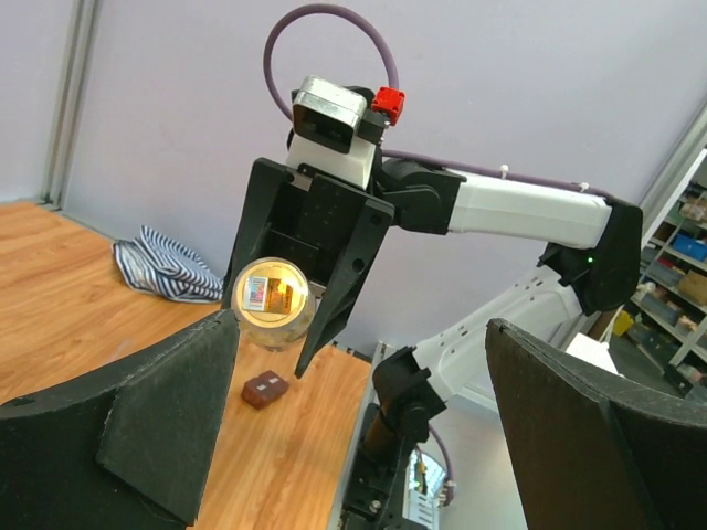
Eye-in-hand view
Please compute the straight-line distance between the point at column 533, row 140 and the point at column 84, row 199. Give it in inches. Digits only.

34.4

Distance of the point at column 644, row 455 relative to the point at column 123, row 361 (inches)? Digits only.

4.0

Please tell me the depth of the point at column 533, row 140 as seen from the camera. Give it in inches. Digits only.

28.1

